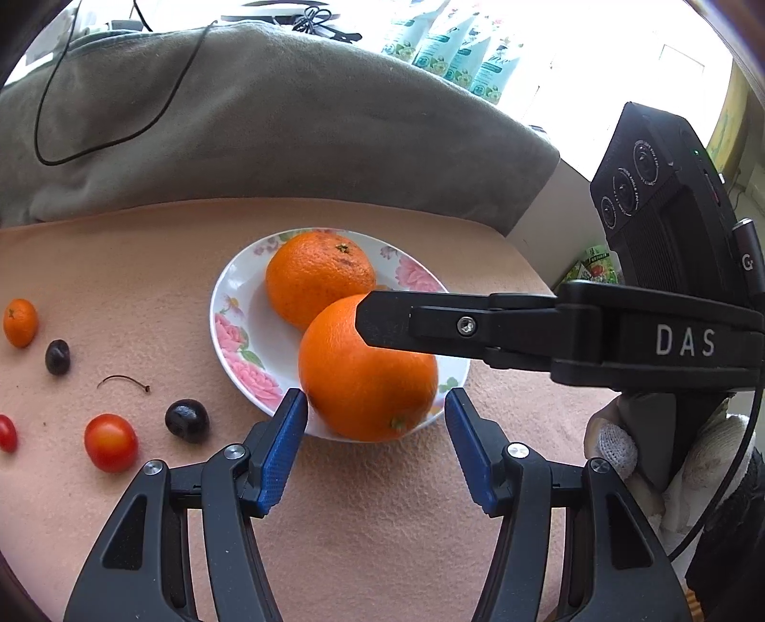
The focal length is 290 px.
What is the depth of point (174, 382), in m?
0.145
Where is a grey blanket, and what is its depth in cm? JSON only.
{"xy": [272, 111], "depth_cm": 19.3}
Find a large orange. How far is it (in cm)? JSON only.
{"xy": [370, 394], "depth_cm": 10.7}
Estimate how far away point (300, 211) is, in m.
0.283
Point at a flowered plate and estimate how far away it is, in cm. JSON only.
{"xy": [256, 346], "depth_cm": 16.6}
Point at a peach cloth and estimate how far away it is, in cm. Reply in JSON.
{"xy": [376, 532], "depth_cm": 12.7}
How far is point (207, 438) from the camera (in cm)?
13.3
